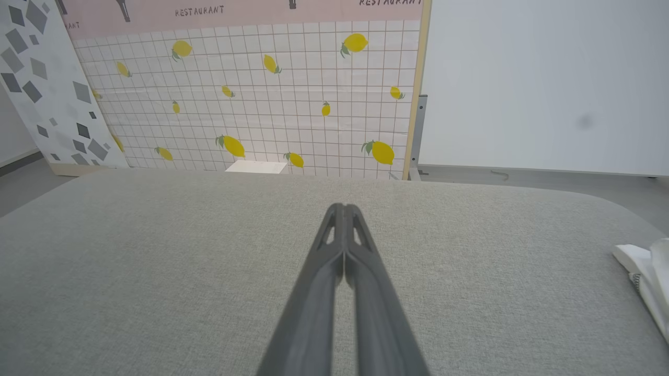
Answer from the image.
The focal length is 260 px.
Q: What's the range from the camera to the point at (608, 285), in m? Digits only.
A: 0.251
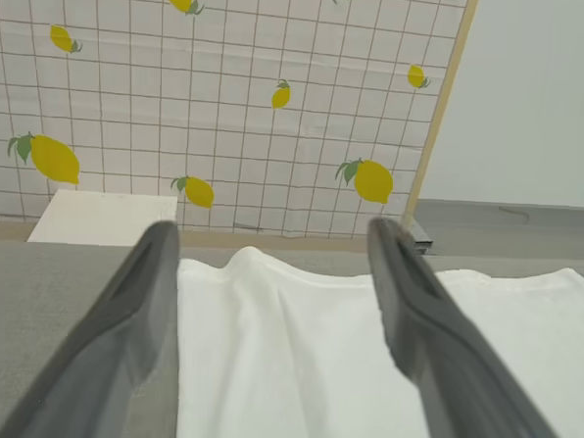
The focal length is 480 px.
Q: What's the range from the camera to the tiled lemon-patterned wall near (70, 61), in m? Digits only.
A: 0.741
